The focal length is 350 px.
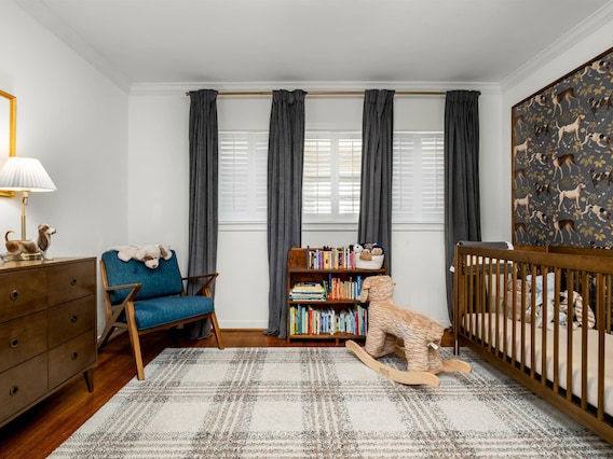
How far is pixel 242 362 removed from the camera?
104 inches

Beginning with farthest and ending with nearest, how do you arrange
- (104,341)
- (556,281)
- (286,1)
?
1. (104,341)
2. (286,1)
3. (556,281)

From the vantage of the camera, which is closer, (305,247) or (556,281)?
(556,281)

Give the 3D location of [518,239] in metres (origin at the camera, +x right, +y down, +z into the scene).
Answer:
(1.98, 0.10, 3.33)

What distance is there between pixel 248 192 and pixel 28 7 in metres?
2.06

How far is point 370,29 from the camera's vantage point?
8.44ft

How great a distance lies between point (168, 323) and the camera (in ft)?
8.43

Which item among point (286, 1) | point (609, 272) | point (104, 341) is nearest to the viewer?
point (609, 272)

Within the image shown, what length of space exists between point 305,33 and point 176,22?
92 centimetres

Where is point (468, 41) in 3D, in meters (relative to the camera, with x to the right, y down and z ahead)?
(1.25, -1.45, 2.74)

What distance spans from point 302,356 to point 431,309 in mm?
1523

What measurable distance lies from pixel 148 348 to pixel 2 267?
65.9 inches

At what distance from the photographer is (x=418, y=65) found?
312 cm

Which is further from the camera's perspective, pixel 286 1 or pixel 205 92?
pixel 205 92

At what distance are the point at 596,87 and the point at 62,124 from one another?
3.76 m

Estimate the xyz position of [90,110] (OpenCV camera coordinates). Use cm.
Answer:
(-180, -99, 291)

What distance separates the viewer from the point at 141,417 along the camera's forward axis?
187cm

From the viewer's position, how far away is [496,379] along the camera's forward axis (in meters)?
2.31

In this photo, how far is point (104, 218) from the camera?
10.2 ft

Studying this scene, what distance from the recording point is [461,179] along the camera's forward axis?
3.42m

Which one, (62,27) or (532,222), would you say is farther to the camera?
(532,222)

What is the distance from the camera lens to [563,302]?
7.35ft

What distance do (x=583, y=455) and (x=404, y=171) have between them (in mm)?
2563
